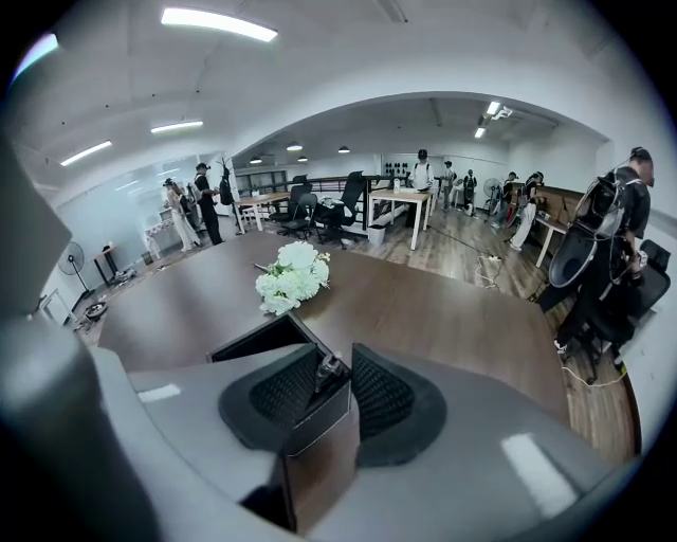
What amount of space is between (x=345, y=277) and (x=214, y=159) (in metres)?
5.596

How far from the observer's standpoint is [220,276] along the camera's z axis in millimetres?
421

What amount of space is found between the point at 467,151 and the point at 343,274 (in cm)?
553.4

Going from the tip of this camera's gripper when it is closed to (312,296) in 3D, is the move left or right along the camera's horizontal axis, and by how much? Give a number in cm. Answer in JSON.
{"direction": "left", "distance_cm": 4.1}

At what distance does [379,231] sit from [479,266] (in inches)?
56.55

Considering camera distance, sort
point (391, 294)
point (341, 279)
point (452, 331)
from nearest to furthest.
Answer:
point (452, 331)
point (391, 294)
point (341, 279)

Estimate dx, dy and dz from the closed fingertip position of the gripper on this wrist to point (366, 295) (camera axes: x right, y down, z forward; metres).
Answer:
(0.072, 0.010, 0.221)

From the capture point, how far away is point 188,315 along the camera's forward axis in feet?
0.916

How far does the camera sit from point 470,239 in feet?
7.656

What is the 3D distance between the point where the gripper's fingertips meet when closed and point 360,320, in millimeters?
177

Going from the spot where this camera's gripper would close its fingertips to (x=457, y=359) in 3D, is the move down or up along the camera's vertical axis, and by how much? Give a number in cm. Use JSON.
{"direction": "down", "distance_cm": 8.4}

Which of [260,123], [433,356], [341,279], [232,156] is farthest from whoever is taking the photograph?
[232,156]

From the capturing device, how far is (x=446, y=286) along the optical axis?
1.083 ft

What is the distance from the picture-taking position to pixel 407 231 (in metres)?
2.790

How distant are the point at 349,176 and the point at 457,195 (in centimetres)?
446.4

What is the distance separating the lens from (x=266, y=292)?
28.2 cm

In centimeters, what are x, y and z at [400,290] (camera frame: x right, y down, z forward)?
(14.1, 5.4, 33.2)

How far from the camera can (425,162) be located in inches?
89.84

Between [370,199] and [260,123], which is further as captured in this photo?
[260,123]

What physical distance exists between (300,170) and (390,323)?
592.1cm

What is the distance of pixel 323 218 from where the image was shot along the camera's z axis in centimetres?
214.2

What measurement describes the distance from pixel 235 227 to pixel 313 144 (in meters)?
3.598

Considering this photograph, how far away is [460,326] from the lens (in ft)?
0.755

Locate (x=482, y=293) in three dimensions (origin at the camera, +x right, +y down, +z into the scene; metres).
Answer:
(0.342, 0.065, 0.292)

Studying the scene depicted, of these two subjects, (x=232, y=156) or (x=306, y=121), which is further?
(x=232, y=156)

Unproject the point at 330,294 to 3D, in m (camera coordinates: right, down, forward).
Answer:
(-0.011, 0.062, 0.338)
